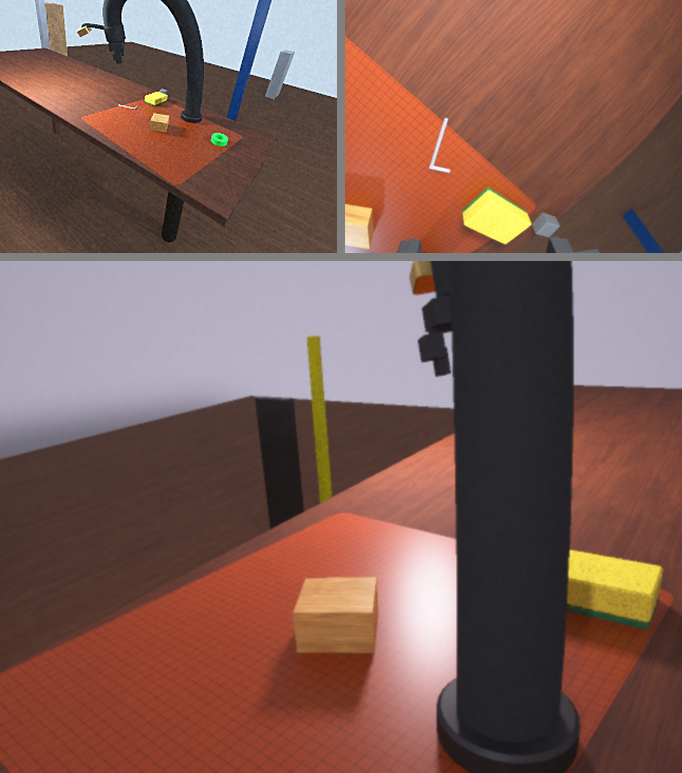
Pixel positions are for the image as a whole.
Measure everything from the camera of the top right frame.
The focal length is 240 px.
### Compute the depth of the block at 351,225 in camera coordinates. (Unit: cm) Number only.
27.4

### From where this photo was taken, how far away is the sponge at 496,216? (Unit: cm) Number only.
33.9

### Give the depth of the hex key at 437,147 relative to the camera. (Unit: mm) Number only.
299

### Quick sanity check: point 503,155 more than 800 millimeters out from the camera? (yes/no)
No

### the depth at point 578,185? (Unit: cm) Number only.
40.3

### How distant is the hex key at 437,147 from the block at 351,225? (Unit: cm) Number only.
17.8

